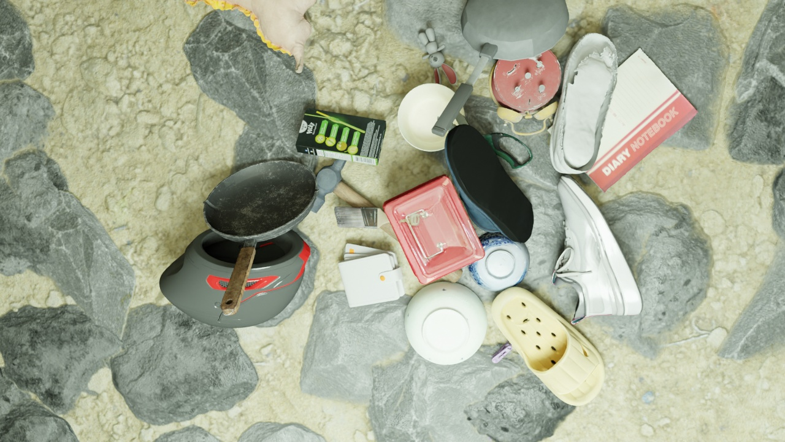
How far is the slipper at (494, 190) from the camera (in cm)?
94.5
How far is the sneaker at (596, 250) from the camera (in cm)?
97.3
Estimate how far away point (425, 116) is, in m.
0.961
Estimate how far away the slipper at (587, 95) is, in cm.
94.5
